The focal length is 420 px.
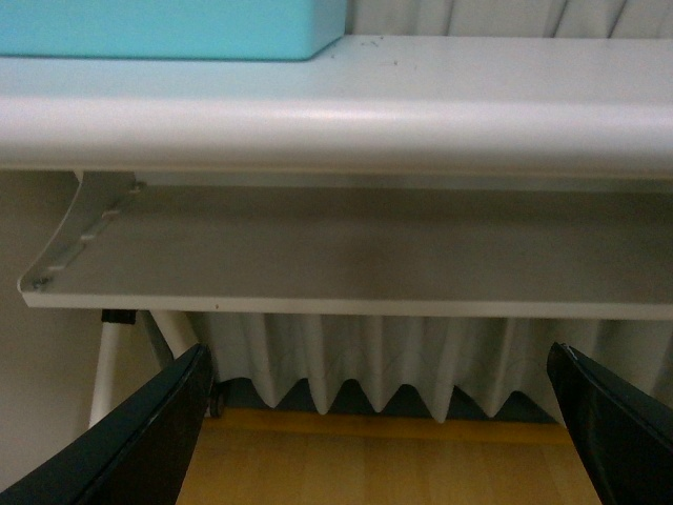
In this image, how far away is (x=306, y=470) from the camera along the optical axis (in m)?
0.813

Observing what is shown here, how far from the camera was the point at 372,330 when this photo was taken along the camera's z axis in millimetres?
804

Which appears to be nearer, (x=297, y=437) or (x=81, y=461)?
(x=81, y=461)

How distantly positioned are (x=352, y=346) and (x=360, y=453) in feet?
0.701

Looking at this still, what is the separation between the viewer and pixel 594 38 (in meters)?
0.528

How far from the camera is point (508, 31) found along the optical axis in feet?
1.745

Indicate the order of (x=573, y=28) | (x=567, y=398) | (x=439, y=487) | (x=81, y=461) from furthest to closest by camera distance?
(x=439, y=487), (x=573, y=28), (x=567, y=398), (x=81, y=461)

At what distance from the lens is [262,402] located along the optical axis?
0.909 meters

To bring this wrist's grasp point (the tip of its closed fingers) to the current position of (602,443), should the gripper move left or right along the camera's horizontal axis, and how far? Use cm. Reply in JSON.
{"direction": "right", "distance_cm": 4.4}

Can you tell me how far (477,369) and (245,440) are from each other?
0.498 meters

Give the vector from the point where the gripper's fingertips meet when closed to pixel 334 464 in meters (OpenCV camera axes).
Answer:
(-0.011, 0.383, 0.719)

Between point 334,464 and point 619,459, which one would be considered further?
point 334,464

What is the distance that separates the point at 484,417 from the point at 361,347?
1.011ft

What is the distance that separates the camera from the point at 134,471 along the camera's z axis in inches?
2.70

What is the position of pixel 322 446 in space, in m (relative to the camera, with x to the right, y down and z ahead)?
(-0.028, 0.379, 0.844)

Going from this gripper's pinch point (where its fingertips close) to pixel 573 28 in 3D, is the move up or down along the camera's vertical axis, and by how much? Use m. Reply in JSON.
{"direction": "up", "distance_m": 0.314}

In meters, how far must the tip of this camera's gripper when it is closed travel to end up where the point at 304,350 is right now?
0.796

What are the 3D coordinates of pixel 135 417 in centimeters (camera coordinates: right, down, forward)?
(-3.5, 2.8, 7.3)

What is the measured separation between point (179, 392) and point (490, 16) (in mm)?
604

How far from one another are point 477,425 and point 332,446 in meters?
0.305

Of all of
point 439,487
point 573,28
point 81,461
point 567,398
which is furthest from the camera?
point 439,487

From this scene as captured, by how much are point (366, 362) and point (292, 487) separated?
27.2 cm

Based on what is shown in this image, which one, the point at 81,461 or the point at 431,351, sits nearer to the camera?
the point at 81,461

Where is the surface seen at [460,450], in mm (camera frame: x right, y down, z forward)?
(248, 385, 835)

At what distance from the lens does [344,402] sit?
35.75 inches

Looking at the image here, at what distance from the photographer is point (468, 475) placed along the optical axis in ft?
2.637

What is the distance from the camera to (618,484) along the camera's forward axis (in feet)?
0.257
